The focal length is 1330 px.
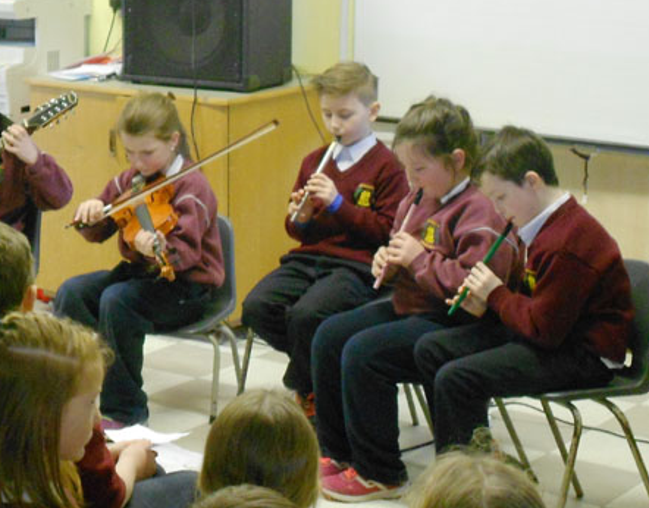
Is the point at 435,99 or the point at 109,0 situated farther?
the point at 109,0

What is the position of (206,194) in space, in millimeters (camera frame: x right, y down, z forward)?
(-321, -161, 3609)

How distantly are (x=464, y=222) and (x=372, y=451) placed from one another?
59 centimetres

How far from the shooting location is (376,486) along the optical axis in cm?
316

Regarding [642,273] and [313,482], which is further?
[642,273]

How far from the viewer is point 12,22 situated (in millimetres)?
4940

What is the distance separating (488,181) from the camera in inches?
117

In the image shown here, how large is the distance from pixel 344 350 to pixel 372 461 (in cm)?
27

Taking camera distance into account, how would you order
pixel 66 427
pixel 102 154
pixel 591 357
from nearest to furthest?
1. pixel 66 427
2. pixel 591 357
3. pixel 102 154

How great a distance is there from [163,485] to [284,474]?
1.82 feet

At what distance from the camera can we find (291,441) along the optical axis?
1.85 meters

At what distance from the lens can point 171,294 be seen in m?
3.54

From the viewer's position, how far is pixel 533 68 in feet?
13.8

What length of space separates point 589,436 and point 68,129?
2.03 meters

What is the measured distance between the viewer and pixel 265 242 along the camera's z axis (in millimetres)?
4449

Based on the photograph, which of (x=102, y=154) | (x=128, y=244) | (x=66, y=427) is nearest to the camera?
(x=66, y=427)

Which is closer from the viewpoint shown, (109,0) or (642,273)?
(642,273)

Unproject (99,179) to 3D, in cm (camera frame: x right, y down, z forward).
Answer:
(-76, -25, 445)

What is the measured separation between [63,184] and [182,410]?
728mm

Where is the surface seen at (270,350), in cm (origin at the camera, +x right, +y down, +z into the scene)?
(-17, 31, 433)

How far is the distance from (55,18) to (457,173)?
217cm

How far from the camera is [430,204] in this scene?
3.27 metres

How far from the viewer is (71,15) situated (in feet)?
16.2
